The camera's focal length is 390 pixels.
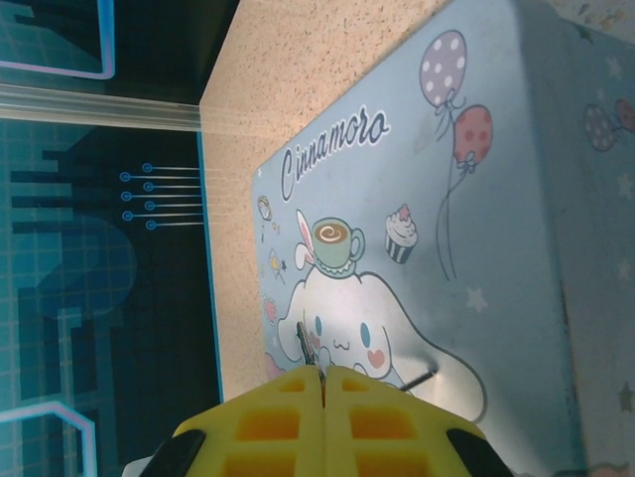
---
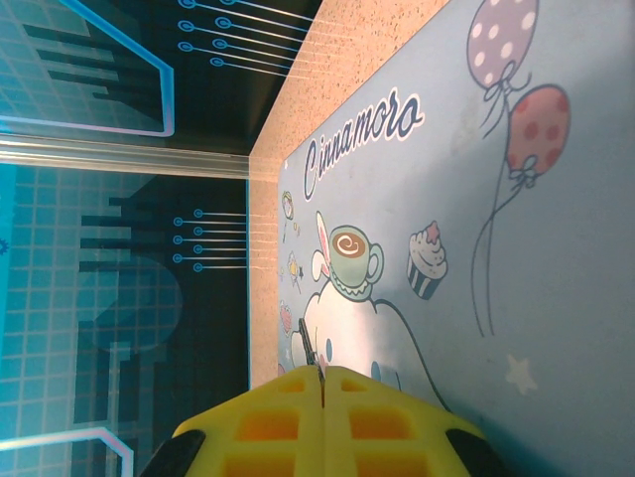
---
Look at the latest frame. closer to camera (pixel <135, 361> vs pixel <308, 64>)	pixel <308, 64>
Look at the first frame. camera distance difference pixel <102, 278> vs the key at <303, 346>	49.6 centimeters
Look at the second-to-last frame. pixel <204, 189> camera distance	77.0 centimeters
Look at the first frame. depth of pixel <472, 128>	9.4 centimeters
